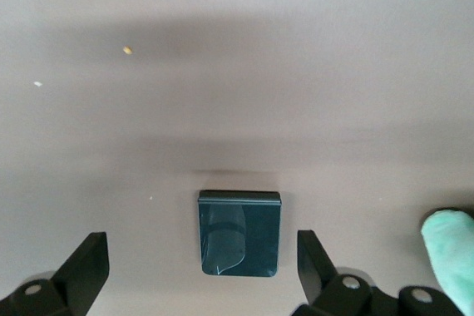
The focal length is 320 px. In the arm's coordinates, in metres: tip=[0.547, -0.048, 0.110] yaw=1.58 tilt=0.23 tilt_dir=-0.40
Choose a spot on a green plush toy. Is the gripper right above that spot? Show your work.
Green plush toy: pixel (456, 240)
Going straight down, the gripper lands at: (222, 145)
Error right in the picture ≈ 0.178 m
Error up in the picture ≈ -0.054 m
Picture right, in the arm's axes = (cos(yaw), sin(yaw)) = (cos(1.58), sin(1.58)) = (-0.009, 1.000)
Picture up, in the arm's axes = (-sin(yaw), cos(yaw)) = (-1.000, -0.009)
Move = error right × picture right + error up × picture up = 0.178 × (-0.009, 1.000) + (-0.054) × (-1.000, -0.009) = (0.052, 0.178) m
Target = tip + move = (0.547, -0.048) + (0.052, 0.178) = (0.599, 0.130) m
Length of the move = √(0.052² + 0.178²) = 0.185 m
Lined up (within 0.02 m)? 0.185 ≥ 0.02, so no
